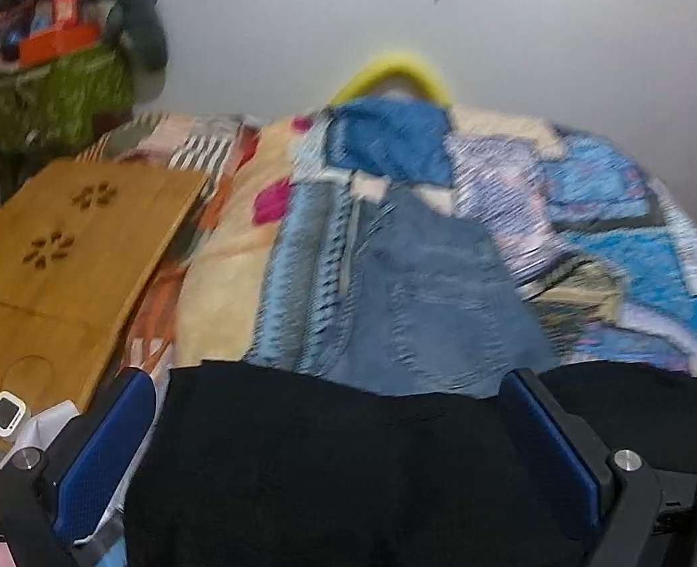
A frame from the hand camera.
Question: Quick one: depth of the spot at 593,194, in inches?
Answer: roughly 23.3 inches

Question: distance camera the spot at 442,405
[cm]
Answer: roughly 29.2 centimeters

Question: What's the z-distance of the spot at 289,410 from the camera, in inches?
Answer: roughly 10.7 inches

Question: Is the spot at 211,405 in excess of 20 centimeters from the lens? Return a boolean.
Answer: true

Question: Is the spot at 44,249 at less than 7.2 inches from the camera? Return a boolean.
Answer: false

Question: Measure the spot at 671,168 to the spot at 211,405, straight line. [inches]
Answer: roughly 81.7 inches

